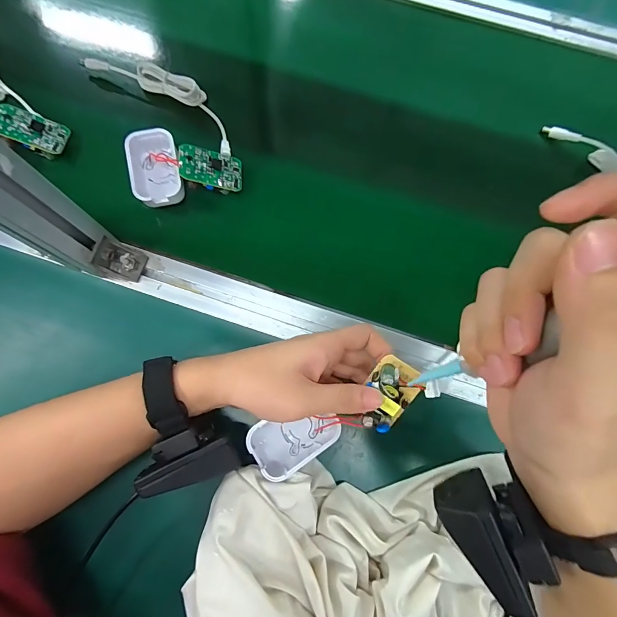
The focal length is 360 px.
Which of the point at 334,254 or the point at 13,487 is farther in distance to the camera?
the point at 334,254

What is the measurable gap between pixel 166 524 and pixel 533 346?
12.16 inches

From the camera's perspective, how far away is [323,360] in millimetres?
266

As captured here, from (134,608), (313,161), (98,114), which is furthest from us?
(313,161)

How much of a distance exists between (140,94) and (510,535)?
0.510 metres

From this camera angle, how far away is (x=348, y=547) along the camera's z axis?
0.265 m

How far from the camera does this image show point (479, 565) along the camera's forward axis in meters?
0.184

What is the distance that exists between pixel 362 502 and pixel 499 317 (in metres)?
0.210

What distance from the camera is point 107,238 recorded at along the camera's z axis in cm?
32.4

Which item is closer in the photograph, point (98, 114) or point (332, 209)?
point (98, 114)

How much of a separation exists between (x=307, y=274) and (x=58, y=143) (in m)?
0.323

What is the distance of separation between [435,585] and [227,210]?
409 mm

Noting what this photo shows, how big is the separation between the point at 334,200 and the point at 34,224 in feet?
1.161

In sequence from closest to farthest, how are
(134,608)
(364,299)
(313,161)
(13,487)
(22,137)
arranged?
1. (13,487)
2. (134,608)
3. (22,137)
4. (313,161)
5. (364,299)

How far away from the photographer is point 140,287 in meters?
0.340

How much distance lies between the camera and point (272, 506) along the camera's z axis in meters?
0.260

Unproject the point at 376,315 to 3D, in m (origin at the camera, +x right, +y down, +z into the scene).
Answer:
(0.103, 0.010, 0.538)

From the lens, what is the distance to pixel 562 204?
131mm

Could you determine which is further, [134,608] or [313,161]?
[313,161]

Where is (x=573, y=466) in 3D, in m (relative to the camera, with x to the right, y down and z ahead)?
(0.104, 0.062, 0.140)

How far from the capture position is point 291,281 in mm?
514

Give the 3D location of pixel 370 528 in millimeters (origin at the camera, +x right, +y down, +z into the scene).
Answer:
(48, 171, 278)

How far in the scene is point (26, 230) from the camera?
0.257 meters
